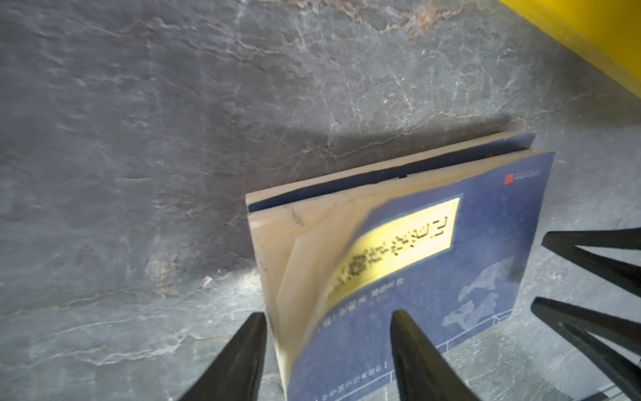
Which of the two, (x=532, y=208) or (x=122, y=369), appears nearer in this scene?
(x=122, y=369)

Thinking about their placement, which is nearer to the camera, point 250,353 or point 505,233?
point 250,353

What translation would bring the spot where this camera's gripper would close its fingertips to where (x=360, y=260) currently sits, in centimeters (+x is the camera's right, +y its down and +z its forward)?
(1.7, -2.4, 0.7)

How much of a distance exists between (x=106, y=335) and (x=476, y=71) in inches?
9.47

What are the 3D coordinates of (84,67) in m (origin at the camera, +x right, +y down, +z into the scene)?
(-0.087, -0.044, 0.081)

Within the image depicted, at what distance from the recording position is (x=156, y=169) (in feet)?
0.314

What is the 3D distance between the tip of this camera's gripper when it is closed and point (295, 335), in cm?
1.2

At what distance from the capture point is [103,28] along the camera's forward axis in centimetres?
8.1

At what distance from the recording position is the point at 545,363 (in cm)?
27.6

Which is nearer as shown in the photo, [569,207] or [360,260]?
[360,260]

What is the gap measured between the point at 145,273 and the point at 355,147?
11.7cm

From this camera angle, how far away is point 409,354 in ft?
0.248

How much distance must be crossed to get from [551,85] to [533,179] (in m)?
0.086

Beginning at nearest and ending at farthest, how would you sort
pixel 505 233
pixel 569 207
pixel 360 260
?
1. pixel 360 260
2. pixel 505 233
3. pixel 569 207

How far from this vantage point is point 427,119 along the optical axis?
13.8 centimetres

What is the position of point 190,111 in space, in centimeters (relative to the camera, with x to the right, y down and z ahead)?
(-5.7, -3.4, 9.5)

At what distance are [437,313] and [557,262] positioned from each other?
0.194 metres

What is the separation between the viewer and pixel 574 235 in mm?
161

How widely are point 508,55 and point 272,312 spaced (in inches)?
8.00

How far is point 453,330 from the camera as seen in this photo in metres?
0.151

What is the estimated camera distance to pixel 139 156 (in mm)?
93

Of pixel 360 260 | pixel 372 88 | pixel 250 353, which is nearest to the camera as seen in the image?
pixel 250 353

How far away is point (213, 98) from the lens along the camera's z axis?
9.7cm

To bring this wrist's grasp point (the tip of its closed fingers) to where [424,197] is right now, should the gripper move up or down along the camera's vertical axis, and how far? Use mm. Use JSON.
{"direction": "up", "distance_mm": 51}

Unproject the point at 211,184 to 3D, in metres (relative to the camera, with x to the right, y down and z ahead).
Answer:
(-0.052, -0.006, 0.104)

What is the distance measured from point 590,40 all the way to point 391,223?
206 millimetres

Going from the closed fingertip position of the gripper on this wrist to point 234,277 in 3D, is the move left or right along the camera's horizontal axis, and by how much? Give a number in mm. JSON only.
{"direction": "left", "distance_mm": 45}
